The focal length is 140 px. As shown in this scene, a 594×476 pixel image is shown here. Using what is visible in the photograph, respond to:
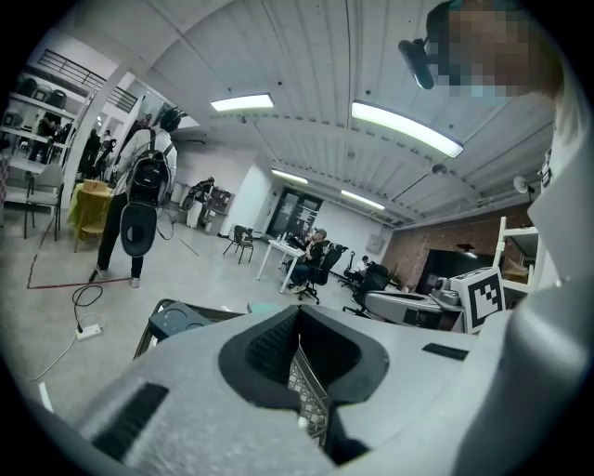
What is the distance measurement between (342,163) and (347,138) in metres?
1.068

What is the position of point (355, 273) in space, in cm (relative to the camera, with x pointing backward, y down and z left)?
(-397.3, 113.9, -178.7)

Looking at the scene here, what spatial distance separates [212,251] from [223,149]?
355.0 centimetres

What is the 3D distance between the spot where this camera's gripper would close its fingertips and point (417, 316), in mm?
161

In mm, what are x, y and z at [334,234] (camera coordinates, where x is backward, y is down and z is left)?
(-4529, -47, -1247)

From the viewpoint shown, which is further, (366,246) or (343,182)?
(366,246)

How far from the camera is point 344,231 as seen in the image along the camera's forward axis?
14.695ft

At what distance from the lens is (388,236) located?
4.250 meters

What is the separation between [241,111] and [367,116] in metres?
2.568

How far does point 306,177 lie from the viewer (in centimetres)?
412.9

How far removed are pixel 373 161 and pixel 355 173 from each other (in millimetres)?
797

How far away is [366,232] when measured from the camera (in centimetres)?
437.9

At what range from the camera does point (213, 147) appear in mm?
3995

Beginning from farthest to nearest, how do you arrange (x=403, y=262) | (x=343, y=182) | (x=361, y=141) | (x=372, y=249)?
(x=372, y=249) > (x=343, y=182) > (x=403, y=262) > (x=361, y=141)

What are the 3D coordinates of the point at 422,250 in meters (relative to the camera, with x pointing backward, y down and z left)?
(-2.558, 0.330, -2.878)

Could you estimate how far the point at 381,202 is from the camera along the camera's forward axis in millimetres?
3588

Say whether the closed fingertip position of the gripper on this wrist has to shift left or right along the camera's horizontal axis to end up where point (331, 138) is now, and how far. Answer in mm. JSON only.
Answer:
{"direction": "right", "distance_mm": 583}

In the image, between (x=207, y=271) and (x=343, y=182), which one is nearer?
(x=207, y=271)

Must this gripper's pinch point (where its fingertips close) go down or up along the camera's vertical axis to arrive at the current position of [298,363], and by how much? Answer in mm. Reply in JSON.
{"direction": "down", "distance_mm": 479}

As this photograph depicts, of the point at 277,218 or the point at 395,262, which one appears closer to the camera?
the point at 395,262

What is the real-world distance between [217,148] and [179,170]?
76.05 inches

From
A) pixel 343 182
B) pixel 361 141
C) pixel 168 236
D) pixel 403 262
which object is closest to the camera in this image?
pixel 361 141

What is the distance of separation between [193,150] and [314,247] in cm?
577.2

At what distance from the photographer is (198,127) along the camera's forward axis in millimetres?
2863

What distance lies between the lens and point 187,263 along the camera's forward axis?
1.864 meters

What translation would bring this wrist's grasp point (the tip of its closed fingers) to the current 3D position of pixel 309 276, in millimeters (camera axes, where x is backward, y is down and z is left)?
(-2338, 672, -220)

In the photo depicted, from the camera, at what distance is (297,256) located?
2.241m
